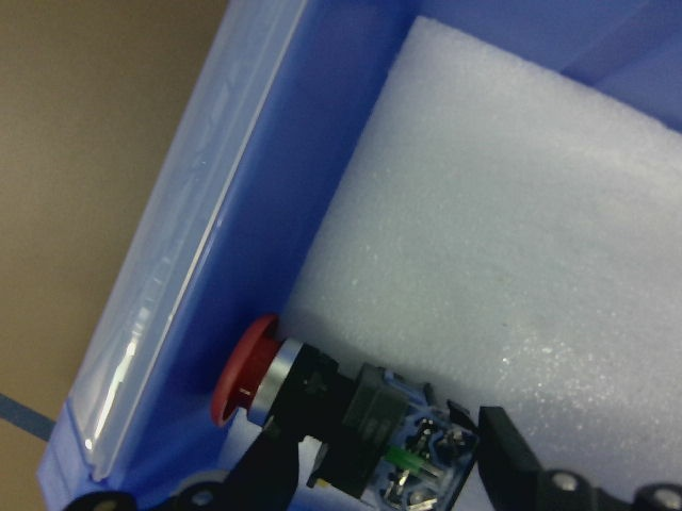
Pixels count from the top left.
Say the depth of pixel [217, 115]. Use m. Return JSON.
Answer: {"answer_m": 0.135}
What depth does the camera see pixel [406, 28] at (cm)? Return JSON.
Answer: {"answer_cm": 16.7}
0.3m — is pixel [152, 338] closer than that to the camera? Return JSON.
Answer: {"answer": true}
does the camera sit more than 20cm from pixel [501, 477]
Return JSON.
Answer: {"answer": false}
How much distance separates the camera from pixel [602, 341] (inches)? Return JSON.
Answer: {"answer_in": 6.7}
